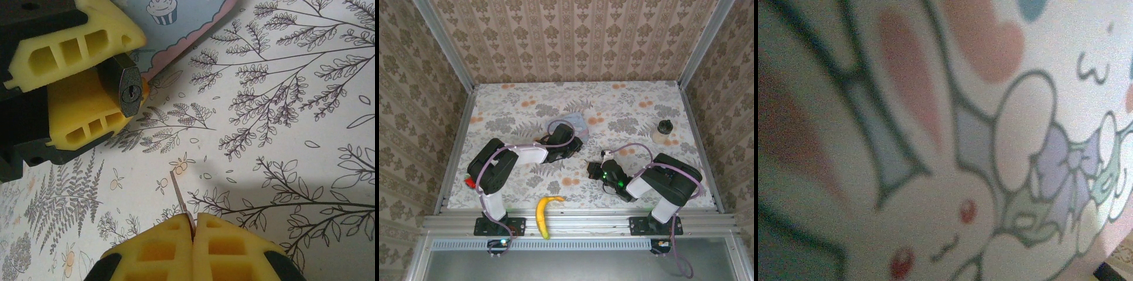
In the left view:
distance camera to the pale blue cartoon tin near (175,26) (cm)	14
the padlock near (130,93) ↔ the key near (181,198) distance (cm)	6
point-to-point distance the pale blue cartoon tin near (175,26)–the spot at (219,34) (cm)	3
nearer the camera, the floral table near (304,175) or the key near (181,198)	floral table
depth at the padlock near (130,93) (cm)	11
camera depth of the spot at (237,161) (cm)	11
